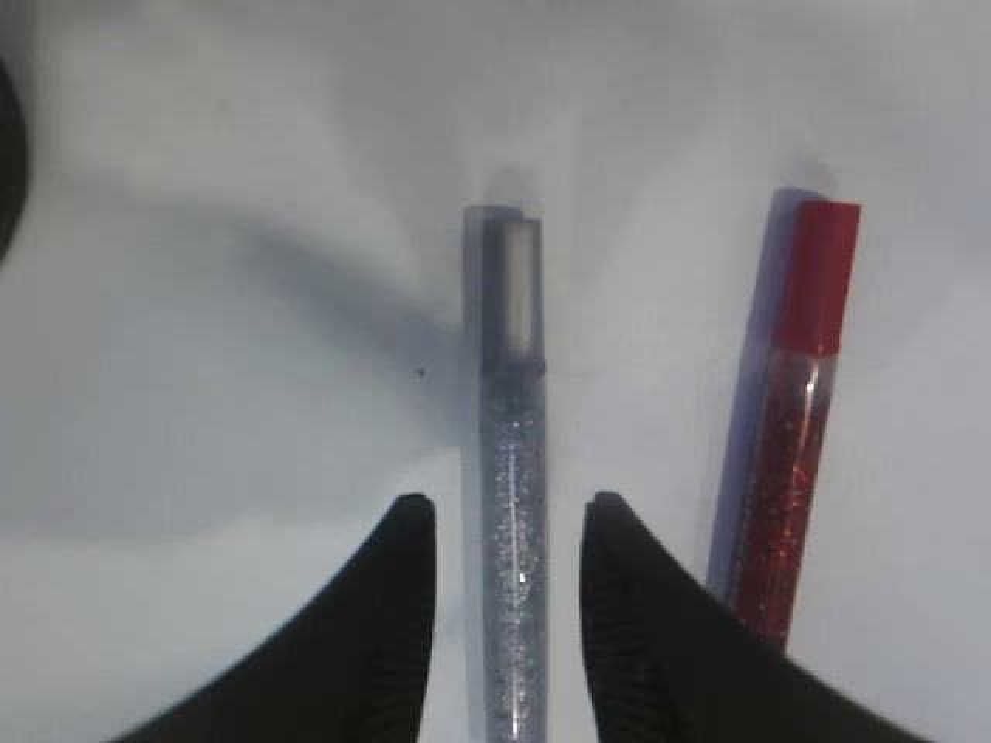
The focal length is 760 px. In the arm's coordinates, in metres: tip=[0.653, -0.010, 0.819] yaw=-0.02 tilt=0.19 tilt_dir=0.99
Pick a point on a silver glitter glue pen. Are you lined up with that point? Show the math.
Silver glitter glue pen: at (511, 510)
Where the gripper would land: (487, 454)
Gap right in the image ≈ 0.005 m
Gap up in the image ≈ -0.012 m
Image right, in the arm's axes = (cos(yaw), sin(yaw)) = (cos(-0.02), sin(-0.02)) = (1.000, -0.020)
Image up, in the arm's axes = (-sin(yaw), cos(yaw)) = (0.020, 1.000)
Move = gap right × image right + gap up × image up = 0.005 × (1.000, -0.020) + (-0.012) × (0.020, 1.000) = (0.005, -0.012) m
New position = tip + move = (0.653, -0.010) + (0.005, -0.012) = (0.658, -0.022) m
Length of the move = √(0.005² + (-0.012)²) = 0.013 m
Lined up (within 0.02 m)? 0.013 < 0.02, so yes
